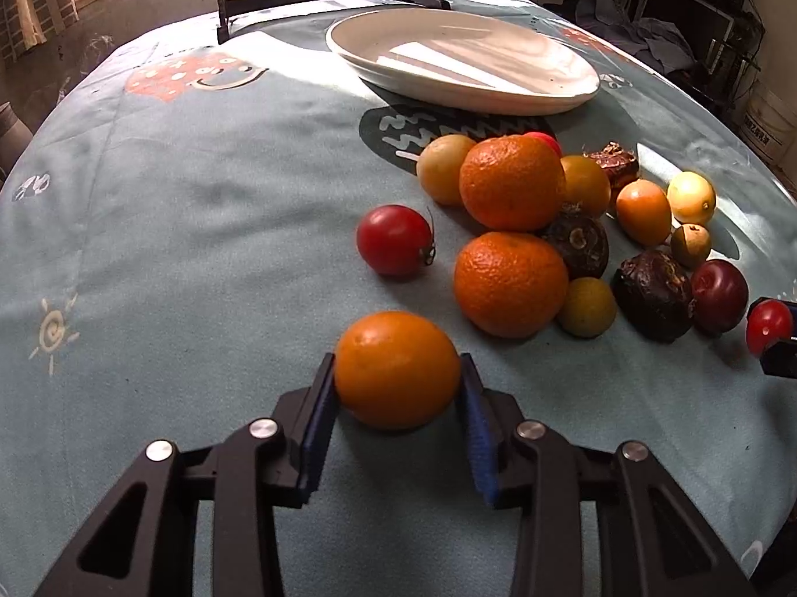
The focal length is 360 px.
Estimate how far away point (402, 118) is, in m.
0.238
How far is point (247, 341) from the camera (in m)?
0.134
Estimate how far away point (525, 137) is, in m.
0.132
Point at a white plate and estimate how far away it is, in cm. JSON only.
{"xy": [463, 60], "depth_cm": 30.9}
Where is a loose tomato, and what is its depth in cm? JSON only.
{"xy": [395, 240], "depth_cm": 14.4}
